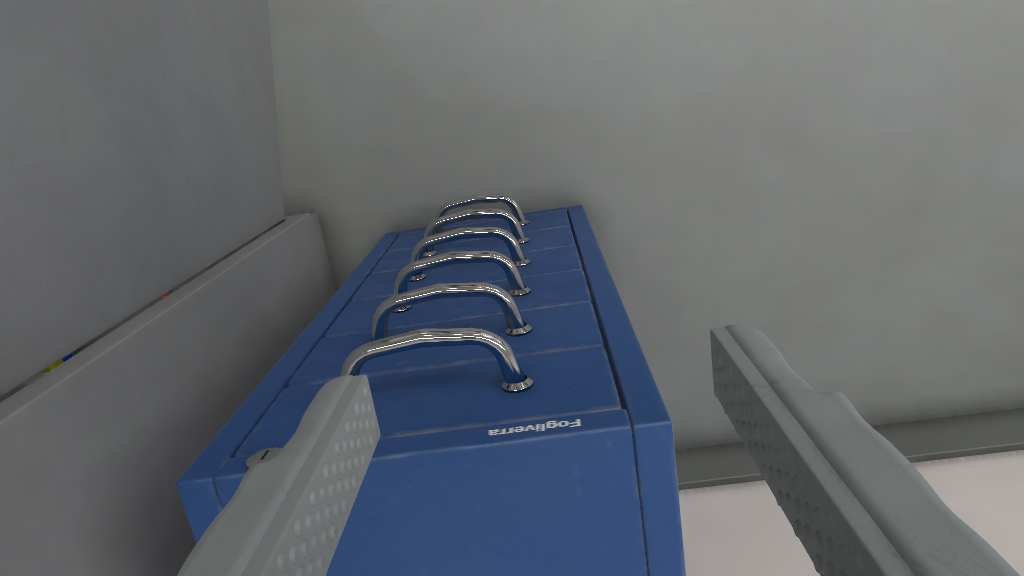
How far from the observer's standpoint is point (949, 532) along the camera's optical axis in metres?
0.09

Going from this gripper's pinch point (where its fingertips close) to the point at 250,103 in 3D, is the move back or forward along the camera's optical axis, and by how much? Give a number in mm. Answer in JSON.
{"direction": "forward", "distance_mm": 618}

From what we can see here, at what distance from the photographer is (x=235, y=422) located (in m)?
0.46

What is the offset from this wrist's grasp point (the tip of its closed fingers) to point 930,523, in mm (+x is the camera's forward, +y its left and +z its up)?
(-77, -47, -7)

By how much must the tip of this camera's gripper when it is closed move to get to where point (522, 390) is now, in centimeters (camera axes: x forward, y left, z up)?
(26.8, 0.0, -4.1)

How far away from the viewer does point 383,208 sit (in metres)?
0.97

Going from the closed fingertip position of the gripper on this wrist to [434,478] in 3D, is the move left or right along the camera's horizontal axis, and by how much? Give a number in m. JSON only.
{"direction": "left", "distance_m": 0.050}

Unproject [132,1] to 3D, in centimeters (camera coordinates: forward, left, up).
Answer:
(54.4, 29.7, 22.4)

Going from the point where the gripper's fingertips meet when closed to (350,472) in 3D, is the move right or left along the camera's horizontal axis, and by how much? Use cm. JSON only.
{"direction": "left", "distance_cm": 4.0}

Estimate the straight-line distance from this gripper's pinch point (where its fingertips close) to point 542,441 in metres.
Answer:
0.22

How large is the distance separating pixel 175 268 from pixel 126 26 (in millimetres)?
204

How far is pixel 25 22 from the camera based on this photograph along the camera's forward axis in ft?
1.41

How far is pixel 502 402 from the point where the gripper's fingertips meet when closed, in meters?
0.26

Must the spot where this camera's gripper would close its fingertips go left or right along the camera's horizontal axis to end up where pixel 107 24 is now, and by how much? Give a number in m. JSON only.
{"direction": "left", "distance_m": 0.305}

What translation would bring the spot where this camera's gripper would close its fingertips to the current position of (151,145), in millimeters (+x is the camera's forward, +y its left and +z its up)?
(412, 307, 141)

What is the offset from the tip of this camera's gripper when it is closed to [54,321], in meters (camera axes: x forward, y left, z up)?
(0.297, 0.312, 0.000)

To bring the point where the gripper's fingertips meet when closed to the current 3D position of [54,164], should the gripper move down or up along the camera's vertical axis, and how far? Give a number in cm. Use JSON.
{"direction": "up", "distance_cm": 10.4}

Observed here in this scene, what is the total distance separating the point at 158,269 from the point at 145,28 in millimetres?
197

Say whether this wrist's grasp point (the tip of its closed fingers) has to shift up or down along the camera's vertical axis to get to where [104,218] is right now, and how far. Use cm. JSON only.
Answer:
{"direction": "up", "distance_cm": 7.4}

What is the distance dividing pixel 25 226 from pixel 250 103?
390 mm
